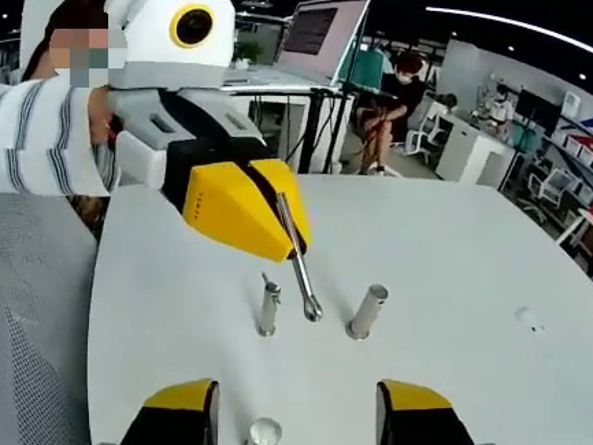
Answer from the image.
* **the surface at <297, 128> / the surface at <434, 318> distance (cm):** 199.5
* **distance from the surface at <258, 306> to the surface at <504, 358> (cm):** 33.1
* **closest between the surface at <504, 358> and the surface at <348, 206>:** surface at <504, 358>
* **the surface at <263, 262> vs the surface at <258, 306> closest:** surface at <258, 306>
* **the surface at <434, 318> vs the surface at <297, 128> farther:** surface at <297, 128>
